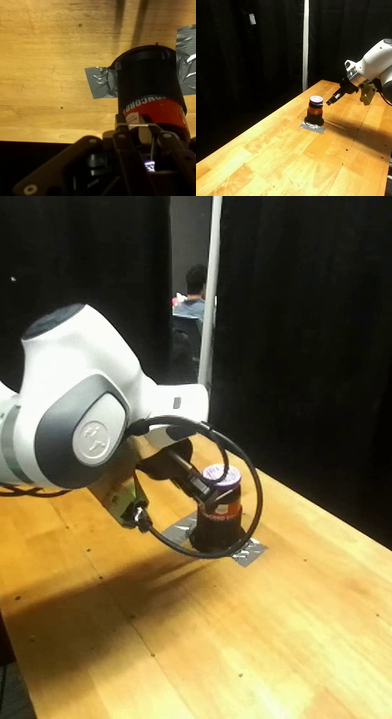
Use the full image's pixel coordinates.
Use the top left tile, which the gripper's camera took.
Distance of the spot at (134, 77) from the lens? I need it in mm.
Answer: 236 mm
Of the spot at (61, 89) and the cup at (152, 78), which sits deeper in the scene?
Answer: the spot at (61, 89)
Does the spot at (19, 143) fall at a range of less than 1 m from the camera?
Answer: yes
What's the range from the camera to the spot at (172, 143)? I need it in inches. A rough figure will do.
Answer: 5 in
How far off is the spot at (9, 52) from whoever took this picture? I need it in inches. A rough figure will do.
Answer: 10 in
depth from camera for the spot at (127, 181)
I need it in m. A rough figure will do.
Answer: 0.08 m
